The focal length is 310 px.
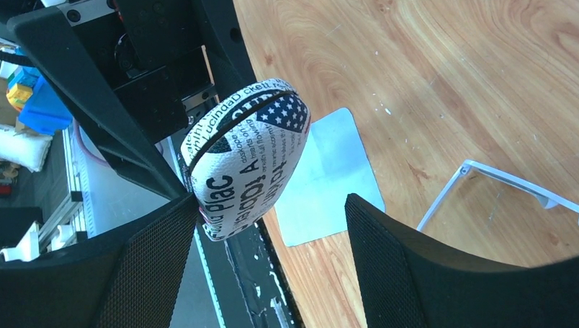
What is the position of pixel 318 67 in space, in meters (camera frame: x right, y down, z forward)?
(0.037, -0.123, 0.394)

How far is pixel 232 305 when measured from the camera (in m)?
0.435

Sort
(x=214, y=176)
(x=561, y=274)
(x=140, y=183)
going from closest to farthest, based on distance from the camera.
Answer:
1. (x=561, y=274)
2. (x=214, y=176)
3. (x=140, y=183)

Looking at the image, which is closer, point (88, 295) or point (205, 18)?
point (88, 295)

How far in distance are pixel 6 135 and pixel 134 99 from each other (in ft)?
12.954

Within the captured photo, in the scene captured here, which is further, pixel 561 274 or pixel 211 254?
pixel 211 254

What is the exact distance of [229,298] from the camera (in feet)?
1.439

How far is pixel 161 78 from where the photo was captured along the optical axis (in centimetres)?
19.2

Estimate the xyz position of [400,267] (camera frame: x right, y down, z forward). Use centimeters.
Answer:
(2.9, 2.7, 8.3)

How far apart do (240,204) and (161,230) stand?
39mm

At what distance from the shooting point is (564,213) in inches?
9.62

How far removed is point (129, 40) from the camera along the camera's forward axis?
0.569 ft

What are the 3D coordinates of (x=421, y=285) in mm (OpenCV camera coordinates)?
(30, 27, 70)

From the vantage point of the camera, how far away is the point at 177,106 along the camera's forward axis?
0.688 ft

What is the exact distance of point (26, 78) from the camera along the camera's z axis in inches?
27.94

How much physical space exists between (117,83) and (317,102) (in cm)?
25.2

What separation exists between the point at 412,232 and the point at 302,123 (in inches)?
2.31

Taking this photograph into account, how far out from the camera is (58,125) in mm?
851

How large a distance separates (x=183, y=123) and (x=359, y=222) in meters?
0.151

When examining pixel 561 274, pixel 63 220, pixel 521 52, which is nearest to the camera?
pixel 561 274

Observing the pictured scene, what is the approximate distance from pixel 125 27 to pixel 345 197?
26.8cm

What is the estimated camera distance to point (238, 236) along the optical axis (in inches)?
17.55

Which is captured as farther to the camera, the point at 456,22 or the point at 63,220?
the point at 63,220
